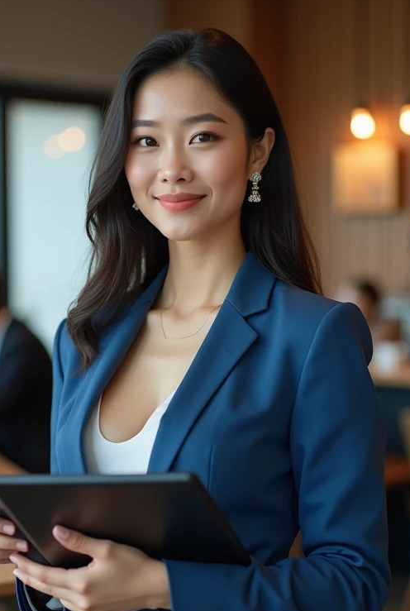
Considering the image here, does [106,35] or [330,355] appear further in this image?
[106,35]

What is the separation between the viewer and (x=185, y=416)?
3.96 ft

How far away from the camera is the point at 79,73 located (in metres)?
6.81

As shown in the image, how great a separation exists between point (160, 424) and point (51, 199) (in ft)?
18.9

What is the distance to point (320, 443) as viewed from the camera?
1.17 meters

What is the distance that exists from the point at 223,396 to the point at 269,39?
6328 mm

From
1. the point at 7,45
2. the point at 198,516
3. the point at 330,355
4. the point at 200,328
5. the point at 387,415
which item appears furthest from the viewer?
the point at 7,45

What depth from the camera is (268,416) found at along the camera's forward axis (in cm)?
120

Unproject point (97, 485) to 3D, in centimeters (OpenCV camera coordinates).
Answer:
(-11, 19, 96)

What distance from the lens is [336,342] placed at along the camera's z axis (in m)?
1.20

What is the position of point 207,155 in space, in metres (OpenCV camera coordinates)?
(0.00, -0.21, 1.31)

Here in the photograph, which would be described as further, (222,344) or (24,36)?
(24,36)

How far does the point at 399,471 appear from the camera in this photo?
4.39m

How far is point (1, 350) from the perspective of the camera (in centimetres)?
395

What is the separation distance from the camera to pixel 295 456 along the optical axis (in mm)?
1212

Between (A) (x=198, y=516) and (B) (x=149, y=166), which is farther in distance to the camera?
(B) (x=149, y=166)

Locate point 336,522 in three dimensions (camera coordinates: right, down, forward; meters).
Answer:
(0.17, 0.27, 1.15)

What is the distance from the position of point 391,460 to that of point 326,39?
369 centimetres

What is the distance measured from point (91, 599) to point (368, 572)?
353 mm

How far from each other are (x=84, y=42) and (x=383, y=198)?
7.98 feet

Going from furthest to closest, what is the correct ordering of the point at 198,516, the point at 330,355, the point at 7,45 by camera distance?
the point at 7,45 > the point at 330,355 > the point at 198,516

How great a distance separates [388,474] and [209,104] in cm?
332

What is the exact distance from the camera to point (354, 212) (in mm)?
6838
